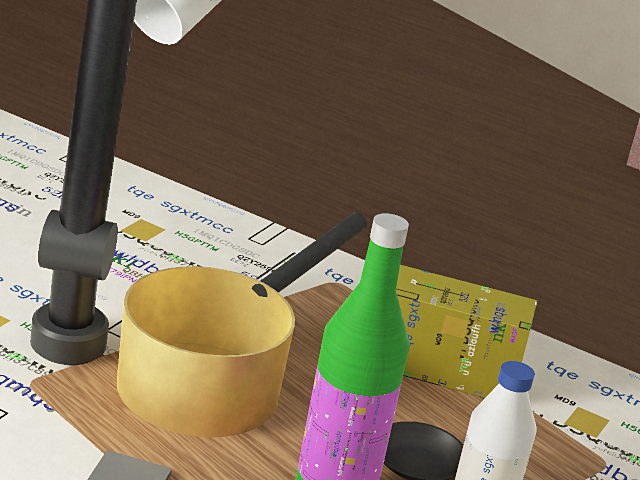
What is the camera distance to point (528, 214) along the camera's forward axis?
3.464 m

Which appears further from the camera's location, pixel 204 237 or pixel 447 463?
pixel 204 237

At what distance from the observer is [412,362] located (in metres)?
1.636

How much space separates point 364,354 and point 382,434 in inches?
3.61

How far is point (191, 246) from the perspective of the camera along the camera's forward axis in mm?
1824

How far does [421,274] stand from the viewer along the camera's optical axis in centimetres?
165.4

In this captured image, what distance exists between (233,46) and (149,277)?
2580mm

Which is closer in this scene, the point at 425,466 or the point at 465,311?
the point at 425,466

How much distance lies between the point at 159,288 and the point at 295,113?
2207 millimetres

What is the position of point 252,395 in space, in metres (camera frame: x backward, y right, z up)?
(-1.488, -0.065, -0.151)

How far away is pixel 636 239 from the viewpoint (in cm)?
344.1

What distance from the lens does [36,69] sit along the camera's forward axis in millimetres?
3731

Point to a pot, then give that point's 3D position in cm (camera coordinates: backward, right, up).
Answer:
(212, 328), at (-162.1, -11.3, -9.3)

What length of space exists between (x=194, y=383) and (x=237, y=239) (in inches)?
16.63

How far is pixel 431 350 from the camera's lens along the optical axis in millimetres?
1625

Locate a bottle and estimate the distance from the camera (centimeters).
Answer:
[501, 429], 133.9 centimeters

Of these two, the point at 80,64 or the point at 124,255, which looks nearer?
the point at 80,64

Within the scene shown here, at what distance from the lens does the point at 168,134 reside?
352.6 centimetres

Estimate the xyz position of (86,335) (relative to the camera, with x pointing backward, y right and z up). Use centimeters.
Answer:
(-155.2, -23.6, -9.6)
